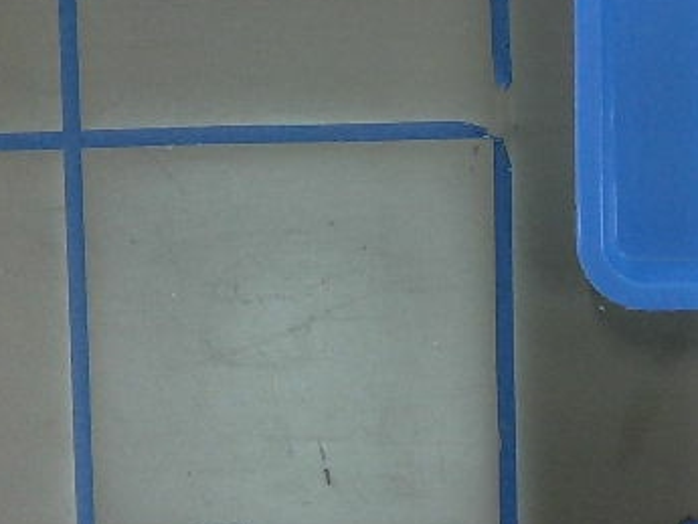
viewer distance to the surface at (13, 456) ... 57.5 cm
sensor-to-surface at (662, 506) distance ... 52.4 cm
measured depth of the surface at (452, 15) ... 51.0 cm
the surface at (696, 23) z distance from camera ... 48.9 cm
